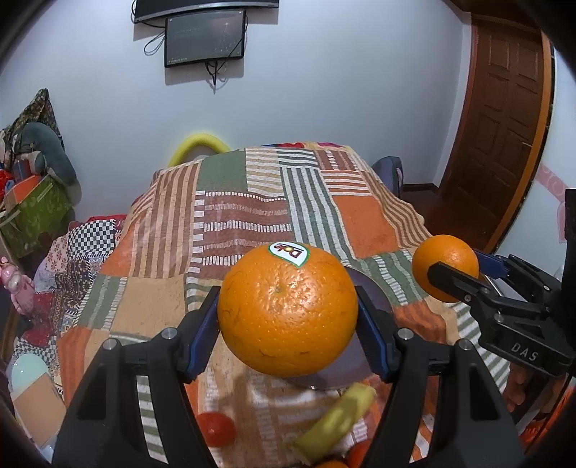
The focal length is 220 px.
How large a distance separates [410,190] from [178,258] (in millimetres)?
2081

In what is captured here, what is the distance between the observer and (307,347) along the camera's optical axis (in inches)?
3.03

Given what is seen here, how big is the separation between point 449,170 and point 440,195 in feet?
0.945

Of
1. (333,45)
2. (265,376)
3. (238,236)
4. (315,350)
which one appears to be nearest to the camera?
(315,350)

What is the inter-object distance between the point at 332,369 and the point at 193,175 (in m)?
0.447

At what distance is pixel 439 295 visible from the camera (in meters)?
0.136

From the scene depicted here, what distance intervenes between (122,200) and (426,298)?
1.528 m

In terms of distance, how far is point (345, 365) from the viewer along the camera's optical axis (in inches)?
9.28

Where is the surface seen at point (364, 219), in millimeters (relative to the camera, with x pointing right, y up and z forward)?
(162, 28, 455)

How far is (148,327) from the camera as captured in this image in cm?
24.9

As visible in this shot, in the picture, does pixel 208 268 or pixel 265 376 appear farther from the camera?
pixel 208 268

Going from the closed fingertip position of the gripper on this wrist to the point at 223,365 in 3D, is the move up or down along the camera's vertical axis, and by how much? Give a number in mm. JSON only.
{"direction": "down", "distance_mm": 128}

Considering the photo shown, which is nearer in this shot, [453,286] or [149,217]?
[453,286]

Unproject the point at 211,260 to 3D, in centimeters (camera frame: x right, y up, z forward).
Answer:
(-13.4, -4.8, 36.5)

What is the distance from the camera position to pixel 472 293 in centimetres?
9.8

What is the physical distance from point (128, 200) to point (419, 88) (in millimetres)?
2197

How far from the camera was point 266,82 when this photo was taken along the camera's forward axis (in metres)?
0.983

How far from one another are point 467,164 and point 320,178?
6.104 feet

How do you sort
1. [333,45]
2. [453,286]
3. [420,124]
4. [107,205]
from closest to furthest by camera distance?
[453,286]
[333,45]
[107,205]
[420,124]

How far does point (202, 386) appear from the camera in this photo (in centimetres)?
20.8

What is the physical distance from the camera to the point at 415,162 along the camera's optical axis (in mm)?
1666

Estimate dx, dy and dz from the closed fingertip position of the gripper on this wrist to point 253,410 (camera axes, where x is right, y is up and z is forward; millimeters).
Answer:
(-38, -162, 52)

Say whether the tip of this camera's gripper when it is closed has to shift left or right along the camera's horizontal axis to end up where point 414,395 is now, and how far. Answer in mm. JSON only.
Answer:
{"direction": "right", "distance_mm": 37}

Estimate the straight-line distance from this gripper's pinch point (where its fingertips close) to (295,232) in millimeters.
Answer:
303

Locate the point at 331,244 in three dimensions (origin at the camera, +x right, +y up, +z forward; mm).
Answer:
(81, -23, 420)

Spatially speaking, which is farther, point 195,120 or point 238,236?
point 195,120

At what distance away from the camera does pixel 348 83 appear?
109.0 cm
